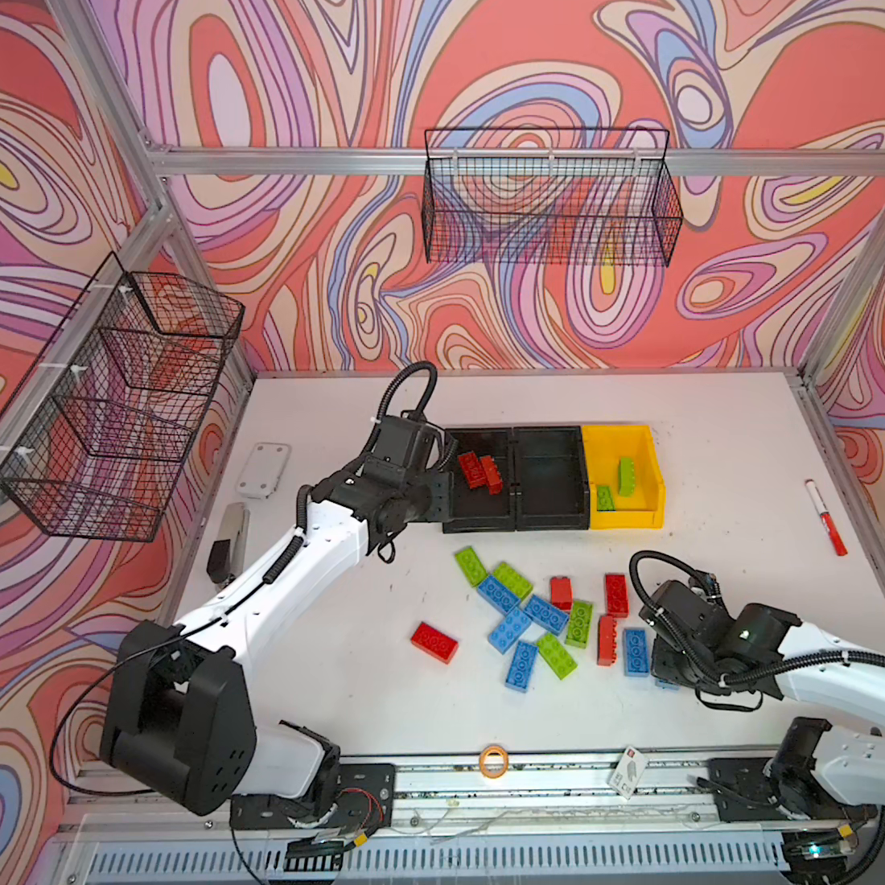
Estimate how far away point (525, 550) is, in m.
0.97
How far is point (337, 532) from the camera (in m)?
0.55
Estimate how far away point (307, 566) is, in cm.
51.1
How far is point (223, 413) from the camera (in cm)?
119.3
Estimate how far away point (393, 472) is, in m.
0.65
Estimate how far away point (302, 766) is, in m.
0.61
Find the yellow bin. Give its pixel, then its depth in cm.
(604, 454), 111.2 cm
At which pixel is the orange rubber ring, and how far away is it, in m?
(493, 749), 0.771 m
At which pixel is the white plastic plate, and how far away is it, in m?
(266, 464), 1.073 m
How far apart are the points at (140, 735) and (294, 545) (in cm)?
16.9
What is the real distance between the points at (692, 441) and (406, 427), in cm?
66.8
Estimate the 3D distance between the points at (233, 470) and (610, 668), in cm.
74.8
